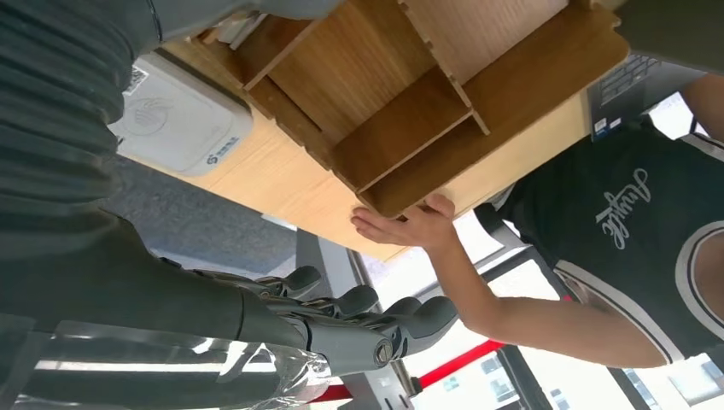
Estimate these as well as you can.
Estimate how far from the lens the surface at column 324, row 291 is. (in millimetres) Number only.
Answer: 1400
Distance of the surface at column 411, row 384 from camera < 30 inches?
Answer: nope
